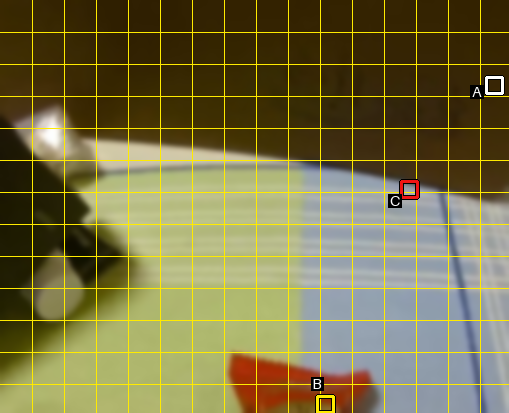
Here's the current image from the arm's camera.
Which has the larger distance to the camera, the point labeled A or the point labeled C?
Of the point labeled A and the point labeled C, the one farther from the camera is the point labeled C.
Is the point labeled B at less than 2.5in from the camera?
no
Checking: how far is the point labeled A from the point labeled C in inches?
The straight-line distance between the point labeled A and the point labeled C is 3.1in.
